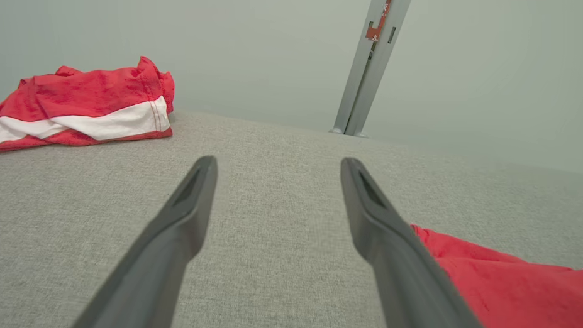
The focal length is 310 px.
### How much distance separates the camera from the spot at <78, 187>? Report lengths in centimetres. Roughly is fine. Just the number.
26

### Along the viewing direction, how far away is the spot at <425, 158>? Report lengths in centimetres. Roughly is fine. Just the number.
46

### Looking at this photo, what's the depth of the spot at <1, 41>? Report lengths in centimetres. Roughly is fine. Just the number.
62

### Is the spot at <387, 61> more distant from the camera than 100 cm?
no

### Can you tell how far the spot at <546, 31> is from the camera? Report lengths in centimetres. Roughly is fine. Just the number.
68

